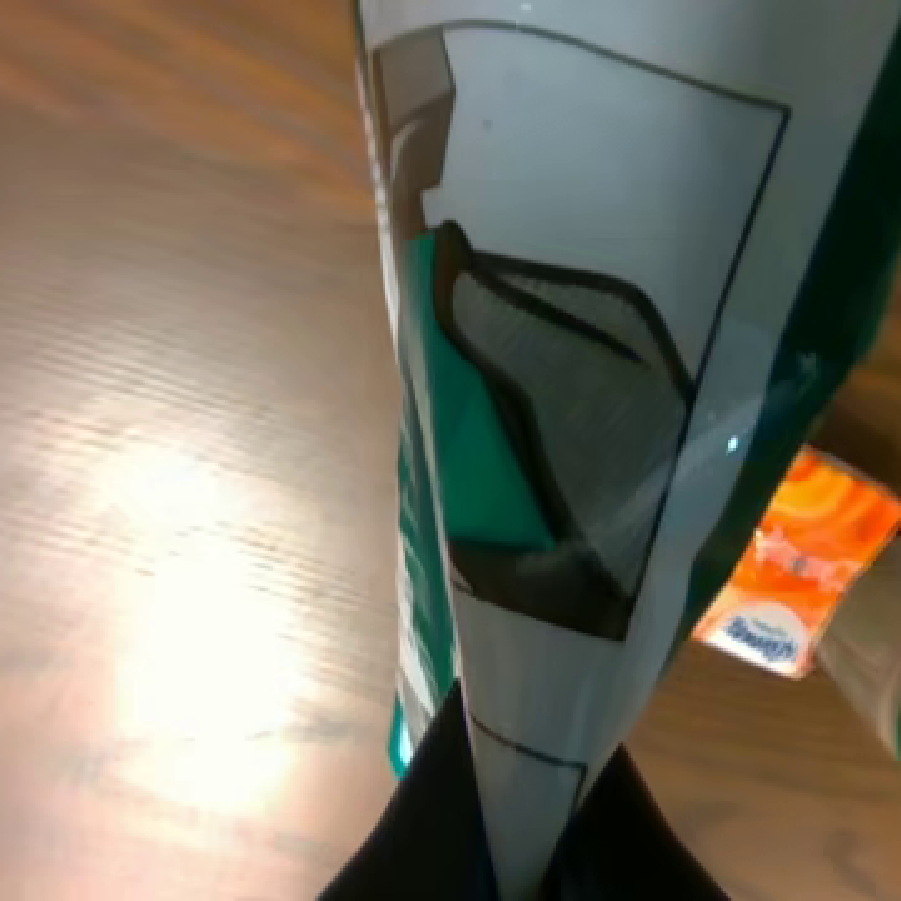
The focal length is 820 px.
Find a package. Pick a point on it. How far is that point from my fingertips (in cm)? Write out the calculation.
Where the fingertips would meet: at (506, 745), depth ≈ 9.5 cm
Package: at (829, 524), depth ≈ 26.3 cm
Forward = object depth - fingertip depth = 26.3 - 9.5 = 16.8 cm
Right of the fingertips ≈ 10.5 cm
Down from the fingertips ≈ -1.0 cm
Straight-line distance = √(forward² + right² + down²) = √(16.8² + 10.5² + (-1.0)²) = 19.8 cm
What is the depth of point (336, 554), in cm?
28.1
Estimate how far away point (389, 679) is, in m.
0.300
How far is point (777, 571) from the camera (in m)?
0.265
